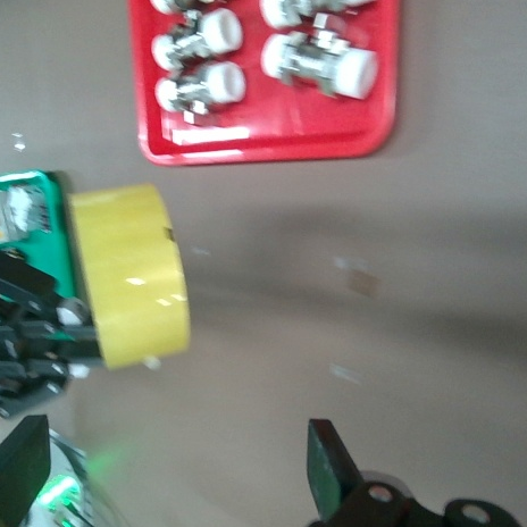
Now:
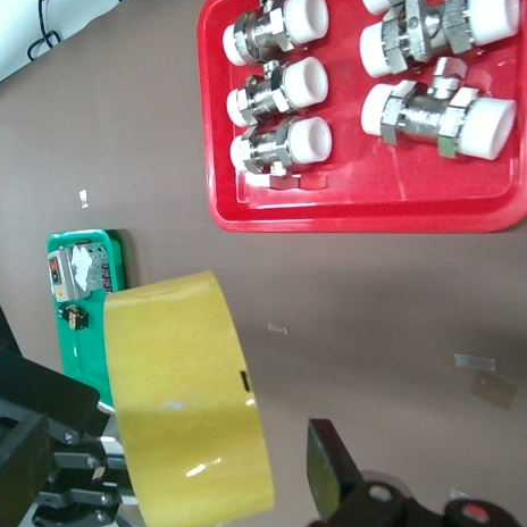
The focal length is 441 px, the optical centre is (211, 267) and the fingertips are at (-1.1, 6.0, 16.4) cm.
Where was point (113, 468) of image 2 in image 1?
[64, 339]
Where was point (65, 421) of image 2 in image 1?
[33, 292]
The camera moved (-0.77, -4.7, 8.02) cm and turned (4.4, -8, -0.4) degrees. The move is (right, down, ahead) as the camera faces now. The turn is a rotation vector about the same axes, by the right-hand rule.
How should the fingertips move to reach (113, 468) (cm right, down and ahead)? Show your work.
Match in image 1: (64, 339)
Lens distortion: small
With the camera's turn undone = (64, 339) rotated by (-4.4, 8, 0.4) degrees = (128, 370)
Disparity in y = 370 - 468 = -98 px
Pixels from centre = 370 - 267 = 103 px
Depth = (focal length * move down - pixels from centre * move ahead) / disparity = (441 * (-4.7) - 103 * 8.02) / (-98) = (-2072.7 - 826.06) / (-98) = -2898.76 / (-98) = 29.6 cm
Right of the camera ≈ -6.7 cm
Down from the camera ≈ 13.6 cm
From the fingertips = (right, down, depth) - fingertips = (-6.7, 13.6, 29.6) - (-1.1, 6.0, 16.4) = (-5.6, 7.6, 13.2) cm
Between the fingers? no
